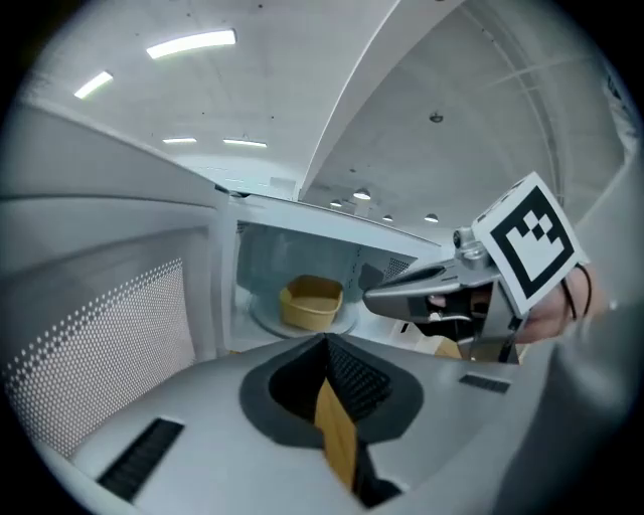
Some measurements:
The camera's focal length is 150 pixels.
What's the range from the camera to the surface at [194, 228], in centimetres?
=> It's 9.2 cm away.
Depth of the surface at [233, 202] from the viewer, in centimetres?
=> Maybe 14.7 cm.
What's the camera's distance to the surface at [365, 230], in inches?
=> That's 7.3 in.
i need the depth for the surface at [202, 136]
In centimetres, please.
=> 332.4 cm from the camera.
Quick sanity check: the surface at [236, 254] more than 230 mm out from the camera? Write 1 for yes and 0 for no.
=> 0
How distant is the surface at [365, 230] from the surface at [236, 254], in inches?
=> About 6.6 in apart.
